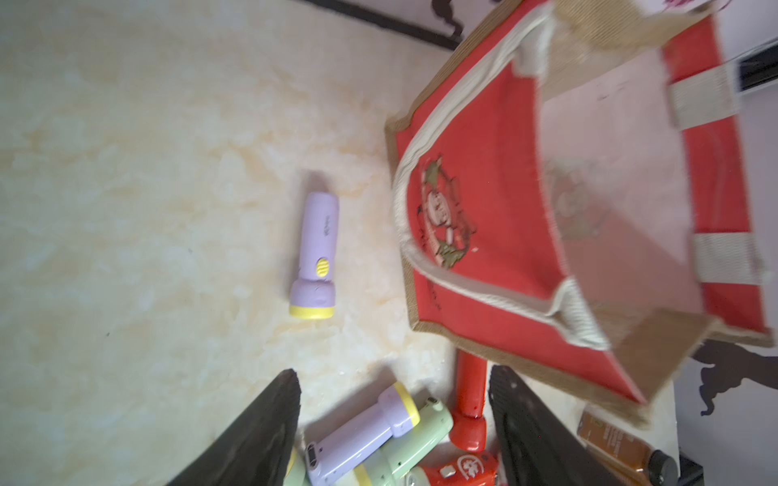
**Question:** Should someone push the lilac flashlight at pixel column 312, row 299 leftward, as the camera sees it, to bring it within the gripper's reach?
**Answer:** no

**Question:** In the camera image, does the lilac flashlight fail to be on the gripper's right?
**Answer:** yes

